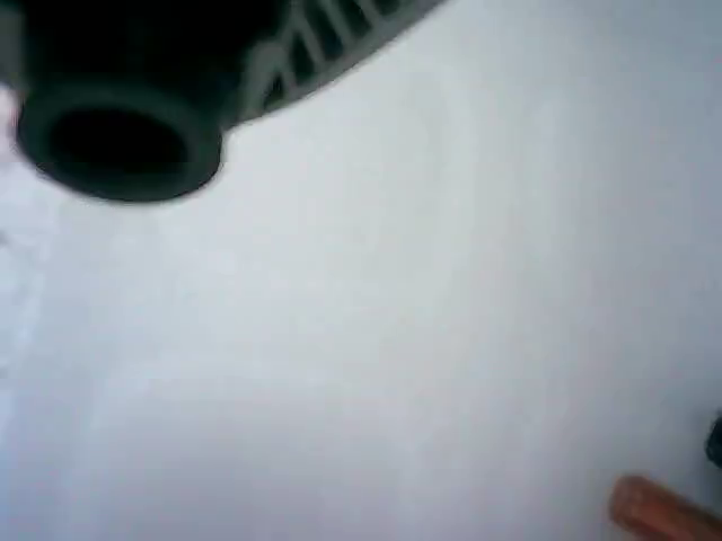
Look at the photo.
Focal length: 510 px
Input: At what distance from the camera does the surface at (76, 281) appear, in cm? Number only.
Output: 21.3
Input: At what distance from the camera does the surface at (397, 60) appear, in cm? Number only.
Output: 18.8
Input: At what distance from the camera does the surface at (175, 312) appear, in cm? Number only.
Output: 21.6
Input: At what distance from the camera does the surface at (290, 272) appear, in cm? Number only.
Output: 21.0
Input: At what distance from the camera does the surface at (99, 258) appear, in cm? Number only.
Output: 21.0
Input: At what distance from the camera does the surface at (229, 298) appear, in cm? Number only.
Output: 21.4
